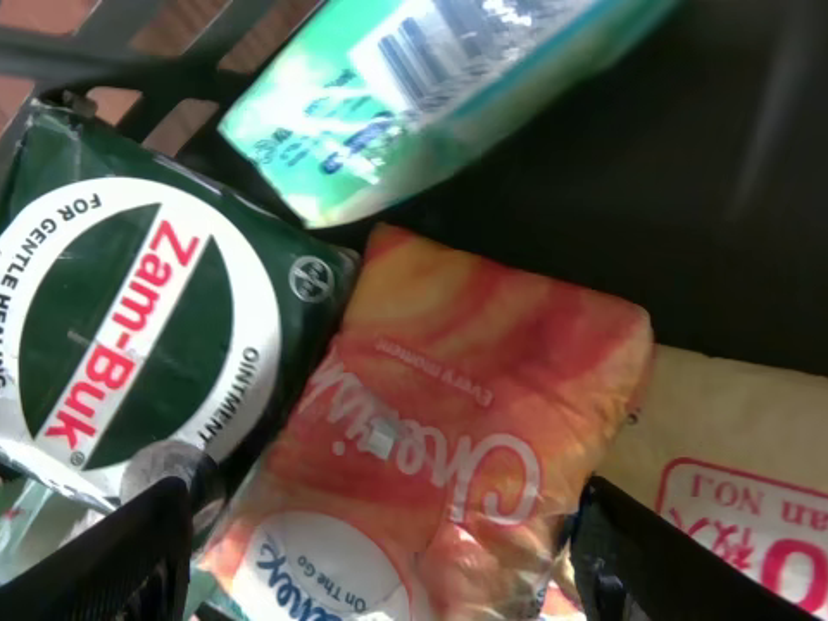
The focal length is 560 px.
If the tan packet at (785, 466) and the orange sachet at (475, 430) exchange spots in this image, where does the tan packet at (785, 466) sit relative to the orange sachet at (475, 430), right or left?
left
Sweeping upward from the bottom border of the picture, would the green-and-white pack at (421, 87) be reached before the green Zam-Buk packet at (114, 328)?
no
Which gripper side, right or left, should face the tan packet at (785, 466) for a sideways push, as the camera sees it?
right
If the green Zam-Buk packet at (114, 328) were slid straight toward the green-and-white pack at (421, 87), would it move right or left across the image?
right
For the green-and-white pack at (421, 87) to have a larger x coordinate than the green Zam-Buk packet at (114, 328), which way must the x-axis increase across the image: left or right?
right
